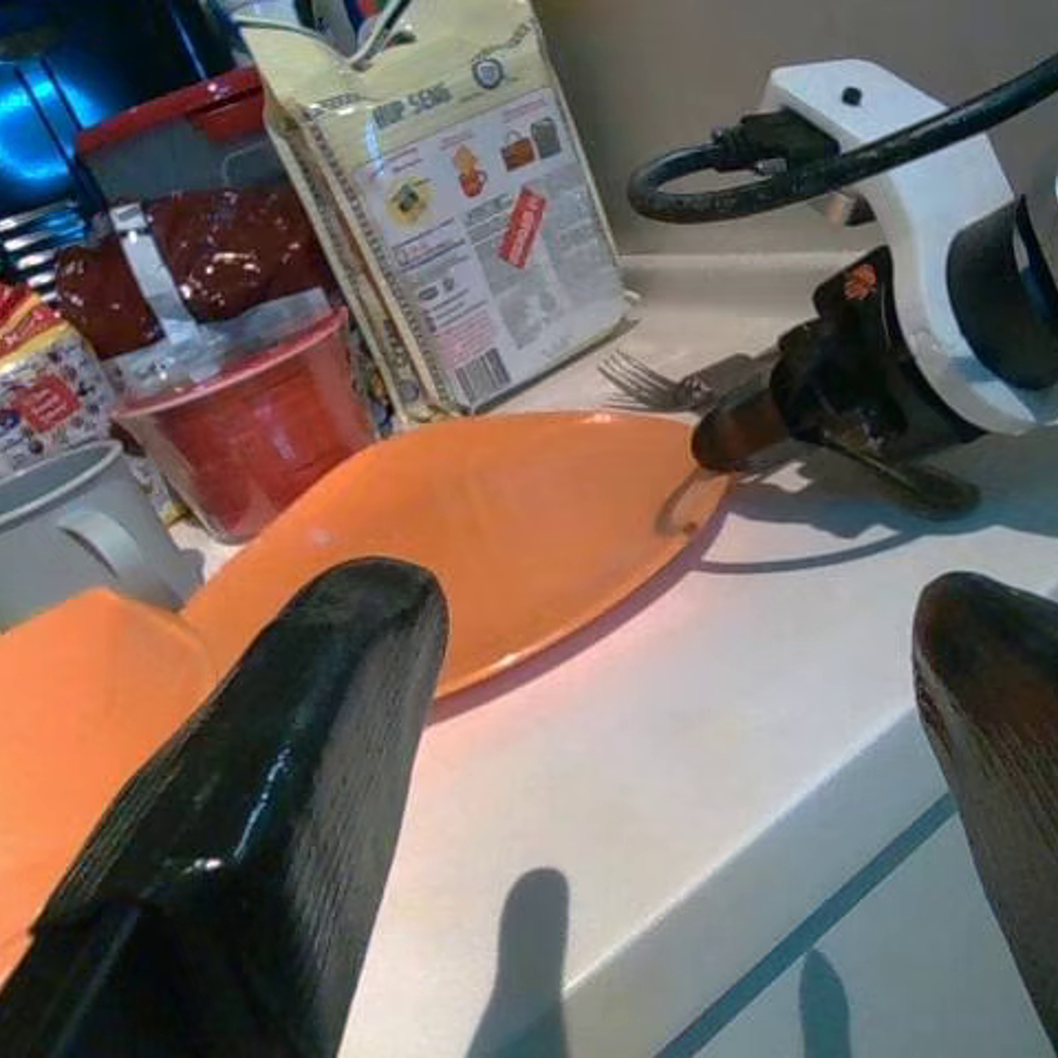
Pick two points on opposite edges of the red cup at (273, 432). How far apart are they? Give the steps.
Actual span ≈ 9.8 cm
Opposite edges: (168, 479), (356, 396)
Span in pixels = √((356 - 168)² + (479 - 396)²) = 206 px
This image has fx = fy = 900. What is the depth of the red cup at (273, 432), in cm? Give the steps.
Distance = focal length · actual span / span in pixels = 900 · 9.8 / 206 = 42.8 cm
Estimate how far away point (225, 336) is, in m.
0.502
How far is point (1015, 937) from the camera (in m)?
0.082
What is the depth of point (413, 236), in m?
0.456
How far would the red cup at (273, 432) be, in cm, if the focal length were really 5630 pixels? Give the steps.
Distance = focal length · actual span / span in pixels = 5630 · 9.8 / 206 = 267.8 cm
